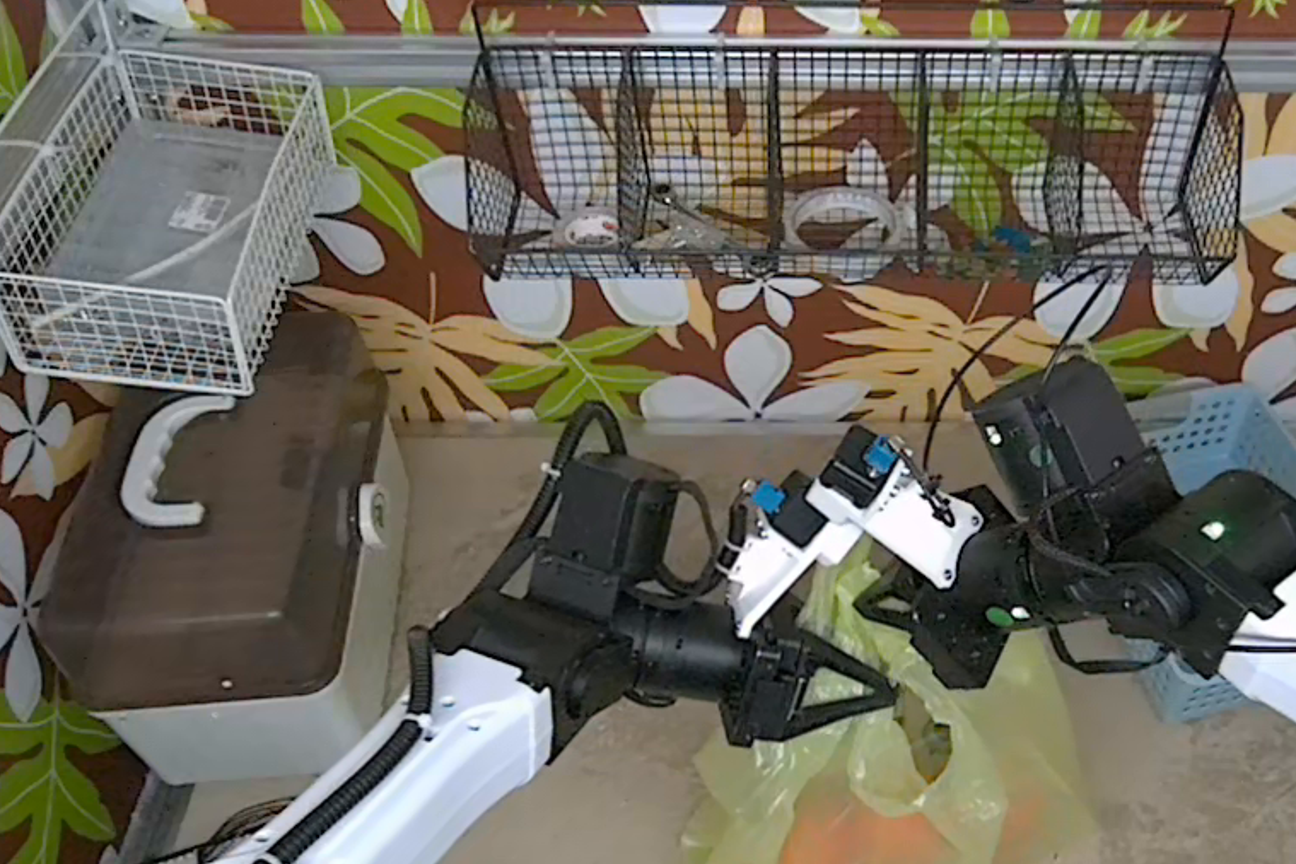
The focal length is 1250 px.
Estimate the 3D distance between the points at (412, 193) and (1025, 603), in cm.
69.8
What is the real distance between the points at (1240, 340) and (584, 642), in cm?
81.3
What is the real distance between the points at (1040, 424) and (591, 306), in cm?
67.4
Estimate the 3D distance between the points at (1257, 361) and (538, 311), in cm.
68.8
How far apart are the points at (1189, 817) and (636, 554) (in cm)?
52.9
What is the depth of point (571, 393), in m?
1.24
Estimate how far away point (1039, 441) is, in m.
0.59
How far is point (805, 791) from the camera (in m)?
0.77
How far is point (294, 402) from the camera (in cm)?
96.1
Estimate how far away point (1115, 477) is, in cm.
58.2
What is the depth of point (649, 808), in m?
0.97
